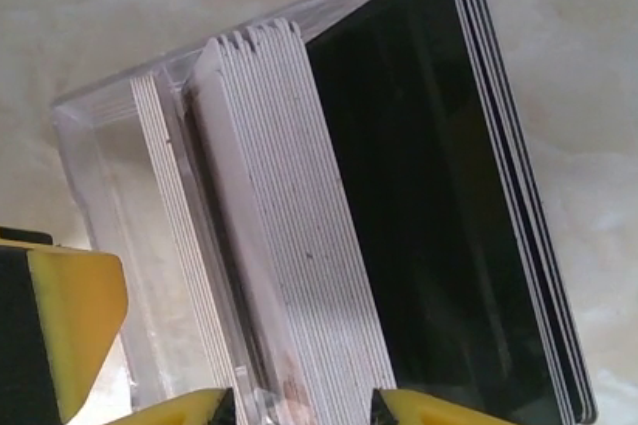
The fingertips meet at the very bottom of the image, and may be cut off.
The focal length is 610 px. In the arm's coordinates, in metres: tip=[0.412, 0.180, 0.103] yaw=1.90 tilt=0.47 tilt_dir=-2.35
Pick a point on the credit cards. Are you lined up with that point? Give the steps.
Credit cards: at (285, 259)
Spot straight below the gripper: (371, 295)
Gap right in the picture ≈ -0.008 m
Gap up in the picture ≈ 0.022 m
Picture right, in the arm's axes = (cos(yaw), sin(yaw)) = (cos(1.90), sin(1.90)) = (-0.323, 0.946)
Picture up, in the arm's axes = (-sin(yaw), cos(yaw)) = (-0.946, -0.323)
Move = gap right × picture right + gap up × picture up = -0.008 × (-0.323, 0.946) + 0.022 × (-0.946, -0.323) = (-0.018, -0.015) m
Goal = tip + move = (0.412, 0.180) + (-0.018, -0.015) = (0.394, 0.165) m
Length of the move = √((-0.018)² + (-0.015)²) = 0.023 m
Lined up (within 0.02 m)? 0.023 ≥ 0.02, so no
